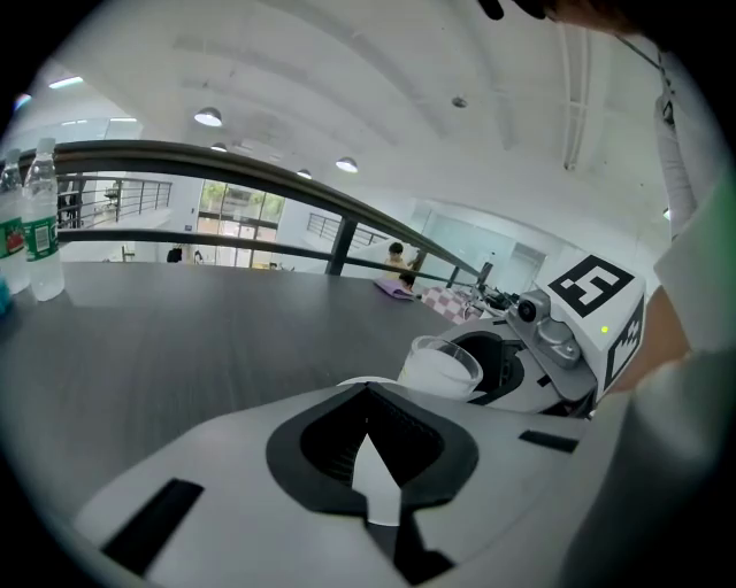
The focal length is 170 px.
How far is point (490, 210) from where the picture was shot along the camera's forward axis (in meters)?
2.650

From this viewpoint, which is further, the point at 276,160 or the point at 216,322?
the point at 276,160

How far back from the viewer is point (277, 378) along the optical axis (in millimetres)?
172

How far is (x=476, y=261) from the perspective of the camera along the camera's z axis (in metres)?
4.375

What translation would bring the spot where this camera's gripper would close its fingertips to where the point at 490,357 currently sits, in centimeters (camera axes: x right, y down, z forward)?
(10.8, 0.7, 3.0)

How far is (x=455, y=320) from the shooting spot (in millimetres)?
1207

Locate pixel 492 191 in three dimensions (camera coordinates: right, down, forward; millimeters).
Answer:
(2342, -1966, 2563)

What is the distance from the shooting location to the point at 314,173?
598.0 cm

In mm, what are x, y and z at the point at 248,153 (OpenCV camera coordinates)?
(-3937, -4696, 4070)

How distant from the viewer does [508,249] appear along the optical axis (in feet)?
12.382

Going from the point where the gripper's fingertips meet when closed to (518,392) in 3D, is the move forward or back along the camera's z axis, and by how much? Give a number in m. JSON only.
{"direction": "back", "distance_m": 0.022}

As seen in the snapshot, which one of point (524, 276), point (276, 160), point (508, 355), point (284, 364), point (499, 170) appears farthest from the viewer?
point (276, 160)

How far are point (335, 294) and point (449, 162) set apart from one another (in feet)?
14.206

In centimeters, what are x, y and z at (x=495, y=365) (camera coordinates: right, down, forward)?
(11.9, 6.7, 13.5)

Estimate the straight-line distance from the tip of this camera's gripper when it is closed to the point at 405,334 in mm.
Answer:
284

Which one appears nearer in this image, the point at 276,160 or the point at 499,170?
the point at 499,170

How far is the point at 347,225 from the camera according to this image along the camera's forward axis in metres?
0.642

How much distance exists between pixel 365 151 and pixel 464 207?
11.904 feet

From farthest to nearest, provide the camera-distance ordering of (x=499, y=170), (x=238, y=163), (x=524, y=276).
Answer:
(x=524, y=276)
(x=499, y=170)
(x=238, y=163)

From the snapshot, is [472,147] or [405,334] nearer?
[405,334]

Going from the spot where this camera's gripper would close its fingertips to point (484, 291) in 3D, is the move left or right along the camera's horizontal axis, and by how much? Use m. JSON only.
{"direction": "right", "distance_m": 1.014}

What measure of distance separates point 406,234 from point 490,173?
3.388 m

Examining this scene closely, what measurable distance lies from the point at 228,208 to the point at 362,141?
5.431 m

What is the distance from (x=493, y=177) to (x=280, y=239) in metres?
7.545

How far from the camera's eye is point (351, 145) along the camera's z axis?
427.9 centimetres

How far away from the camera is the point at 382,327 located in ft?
1.223

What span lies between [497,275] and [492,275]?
125 mm
